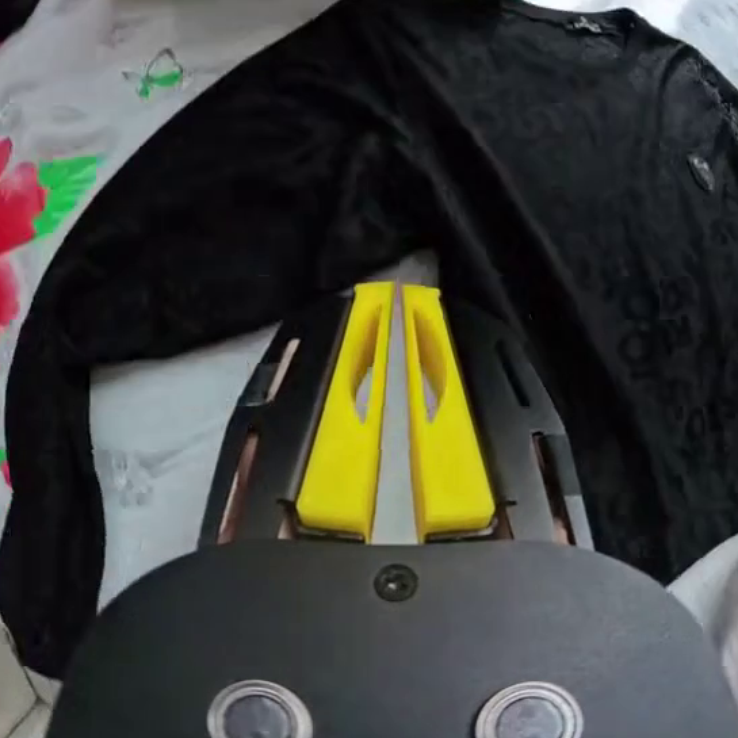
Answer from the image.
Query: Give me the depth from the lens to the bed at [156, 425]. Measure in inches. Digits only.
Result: 8.7
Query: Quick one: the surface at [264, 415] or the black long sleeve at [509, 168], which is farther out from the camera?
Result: black long sleeve at [509, 168]
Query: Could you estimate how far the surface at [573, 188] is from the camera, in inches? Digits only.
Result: 9.5
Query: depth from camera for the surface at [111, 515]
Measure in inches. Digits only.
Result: 8.5
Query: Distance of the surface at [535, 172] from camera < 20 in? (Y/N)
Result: Y
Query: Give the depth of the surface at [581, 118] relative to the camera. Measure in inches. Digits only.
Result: 9.7
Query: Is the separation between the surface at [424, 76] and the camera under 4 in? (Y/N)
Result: N
